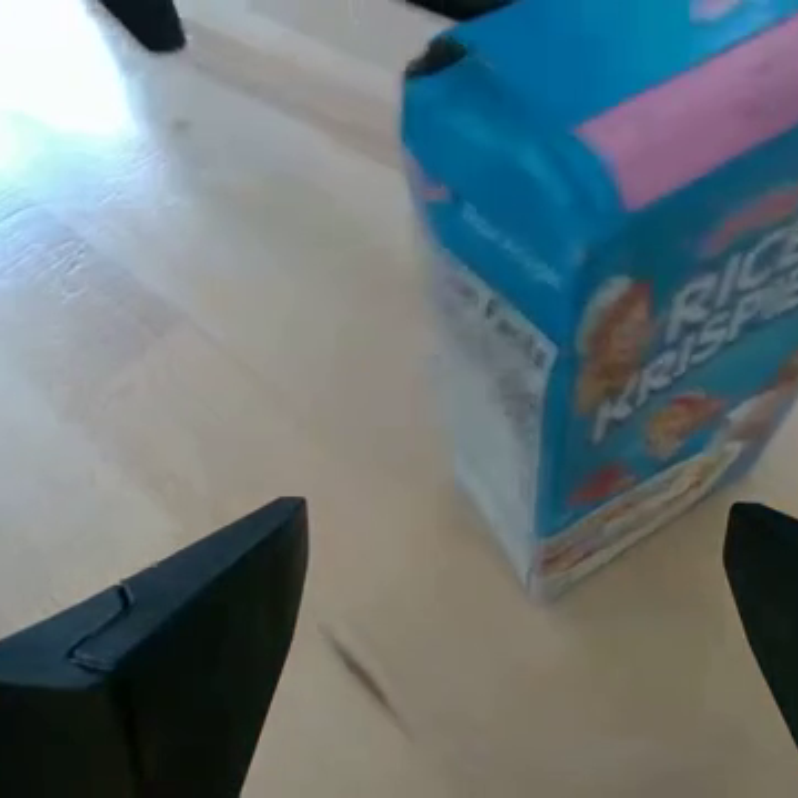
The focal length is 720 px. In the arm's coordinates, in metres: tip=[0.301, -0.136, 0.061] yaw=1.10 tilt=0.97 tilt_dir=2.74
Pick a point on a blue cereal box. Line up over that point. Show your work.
Blue cereal box: pixel (679, 156)
Where the gripper would land: (523, 663)
Offset right in the image ~ 0.020 m
Offset up in the image ~ 0.018 m
Image right, in the arm's axes = (cos(yaw), sin(yaw)) = (cos(1.10), sin(1.10)) = (0.454, 0.891)
Image up, in the arm's axes = (-sin(yaw), cos(yaw)) = (-0.891, 0.454)
Move = offset right * image right + offset up * image up = 0.020 * (0.454, 0.891) + 0.018 * (-0.891, 0.454) = (-0.007, 0.026) m
Target = tip + move = (0.301, -0.136) + (-0.007, 0.026) = (0.294, -0.110) m
Length of the move = sqrt((-0.007)**2 + 0.026**2) = 0.027 m
Lined up already (within 0.02 m)? 0.027 >= 0.02, so no
